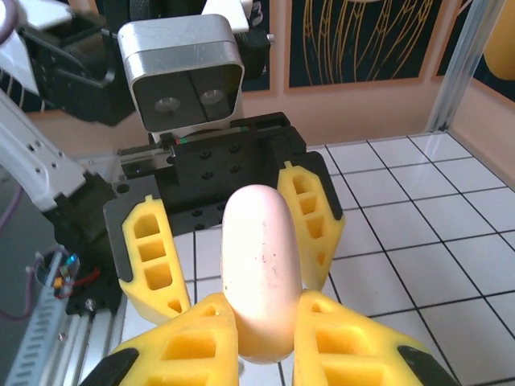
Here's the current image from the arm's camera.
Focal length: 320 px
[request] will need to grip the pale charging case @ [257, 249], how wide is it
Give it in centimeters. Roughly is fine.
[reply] 2 centimeters.
